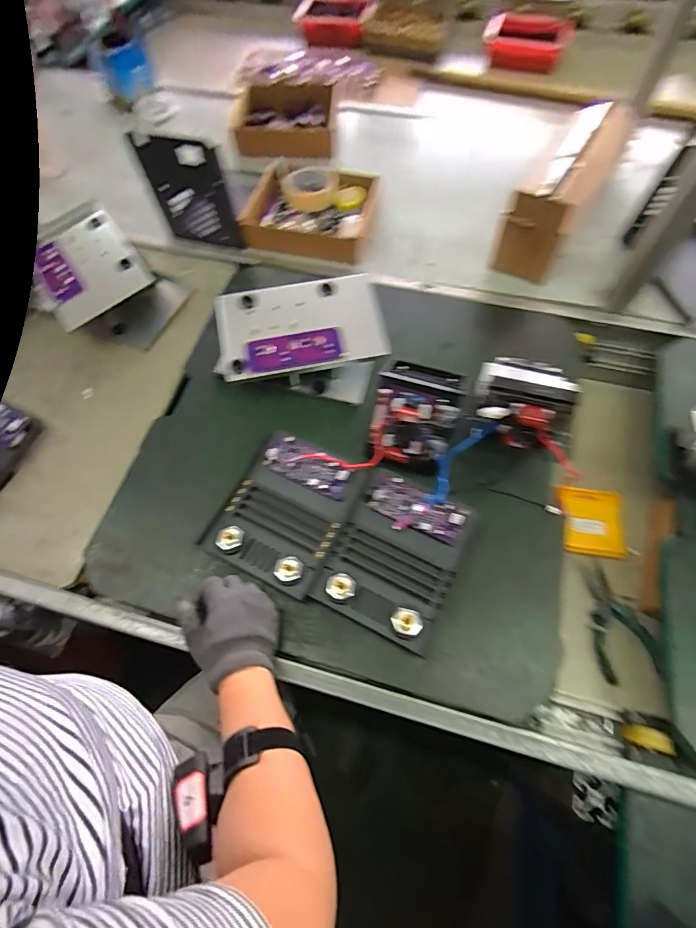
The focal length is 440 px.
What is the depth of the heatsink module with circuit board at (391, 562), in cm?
52.8
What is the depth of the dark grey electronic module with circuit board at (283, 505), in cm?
55.9
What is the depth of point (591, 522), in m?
0.63
